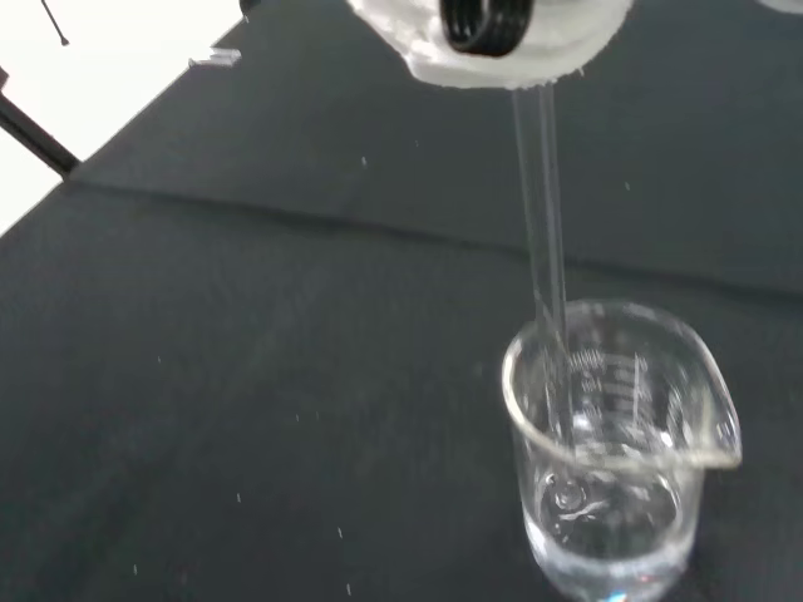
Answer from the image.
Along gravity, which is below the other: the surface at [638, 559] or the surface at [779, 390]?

the surface at [779, 390]

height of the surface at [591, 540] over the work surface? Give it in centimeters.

3.5 cm

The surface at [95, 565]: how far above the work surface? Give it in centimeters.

0.0 cm

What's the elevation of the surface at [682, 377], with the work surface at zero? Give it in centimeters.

8.1 cm

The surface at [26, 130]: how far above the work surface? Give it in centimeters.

2.1 cm

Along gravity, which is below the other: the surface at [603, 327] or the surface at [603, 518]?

the surface at [603, 518]

